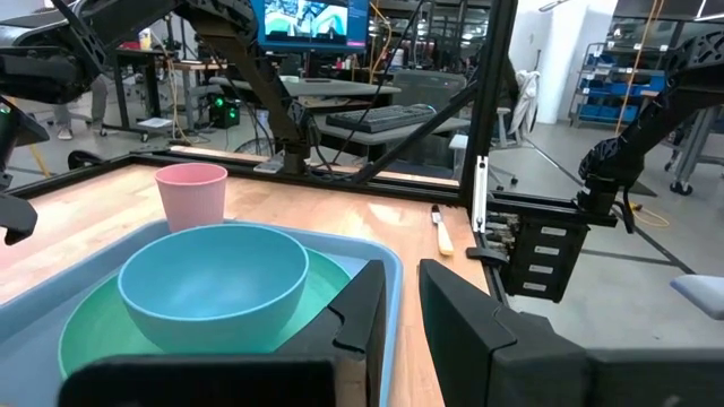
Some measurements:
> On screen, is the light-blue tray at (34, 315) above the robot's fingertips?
no
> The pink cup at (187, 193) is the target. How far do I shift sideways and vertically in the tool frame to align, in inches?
8.6 to the left, 2.9 down
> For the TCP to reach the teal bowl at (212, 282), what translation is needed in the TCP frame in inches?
6.4 to the left, 5.4 down, 8.6 forward
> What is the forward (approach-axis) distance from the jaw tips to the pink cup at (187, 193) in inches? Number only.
12.0
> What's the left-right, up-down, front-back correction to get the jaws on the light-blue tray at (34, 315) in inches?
12.9 to the left, 6.3 down, 7.6 forward
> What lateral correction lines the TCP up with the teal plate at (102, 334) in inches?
9.4 to the left
